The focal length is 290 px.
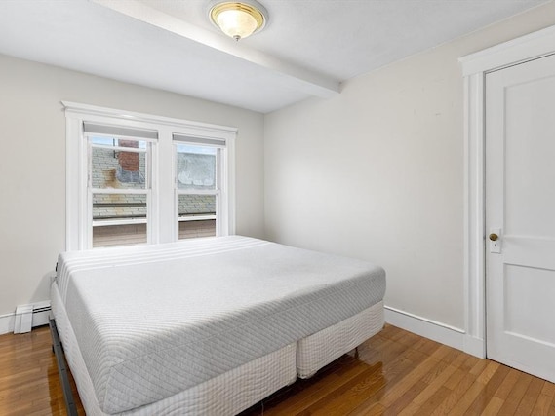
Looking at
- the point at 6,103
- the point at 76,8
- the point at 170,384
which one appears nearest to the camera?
the point at 170,384

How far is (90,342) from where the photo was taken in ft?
4.15

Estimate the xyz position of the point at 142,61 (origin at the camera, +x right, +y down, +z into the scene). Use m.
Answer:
(-1.25, -1.36, 2.68)

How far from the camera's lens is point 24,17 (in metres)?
2.05

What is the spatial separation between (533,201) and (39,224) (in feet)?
13.5

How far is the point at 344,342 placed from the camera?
1.90 m

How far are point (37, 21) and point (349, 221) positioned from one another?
10.4ft

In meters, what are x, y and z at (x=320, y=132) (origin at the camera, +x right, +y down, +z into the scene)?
(0.53, -0.92, 3.51)

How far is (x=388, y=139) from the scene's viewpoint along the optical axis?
279 cm

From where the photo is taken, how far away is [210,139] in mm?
3842

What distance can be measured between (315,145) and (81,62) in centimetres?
254

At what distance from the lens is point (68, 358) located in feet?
5.75

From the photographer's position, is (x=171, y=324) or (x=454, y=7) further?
(x=454, y=7)

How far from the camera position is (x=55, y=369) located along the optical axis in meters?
2.05

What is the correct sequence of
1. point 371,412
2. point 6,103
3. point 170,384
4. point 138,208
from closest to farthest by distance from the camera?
point 170,384 < point 371,412 < point 6,103 < point 138,208

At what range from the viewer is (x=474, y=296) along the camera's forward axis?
223 centimetres

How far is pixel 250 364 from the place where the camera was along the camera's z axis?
1426mm

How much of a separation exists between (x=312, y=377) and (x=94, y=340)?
137 centimetres

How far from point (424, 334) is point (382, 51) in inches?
100

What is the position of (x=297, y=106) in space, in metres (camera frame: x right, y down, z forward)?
(0.26, -1.36, 3.83)

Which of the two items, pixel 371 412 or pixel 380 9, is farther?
pixel 380 9

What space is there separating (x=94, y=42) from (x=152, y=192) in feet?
5.23
